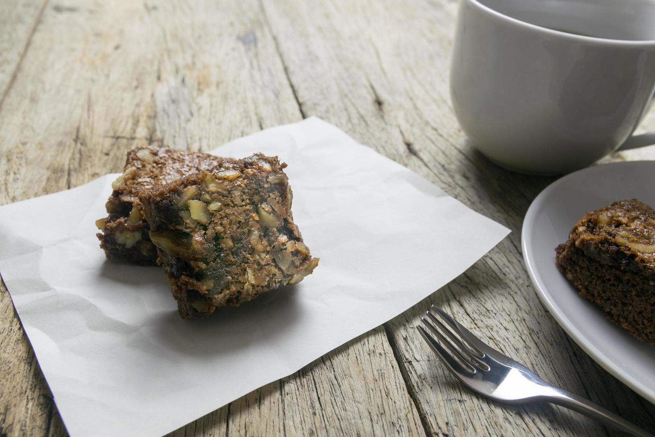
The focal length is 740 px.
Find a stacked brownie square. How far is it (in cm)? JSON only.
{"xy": [206, 225], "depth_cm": 28.6}
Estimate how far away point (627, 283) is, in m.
0.286
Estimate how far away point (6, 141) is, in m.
0.394
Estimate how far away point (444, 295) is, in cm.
31.5
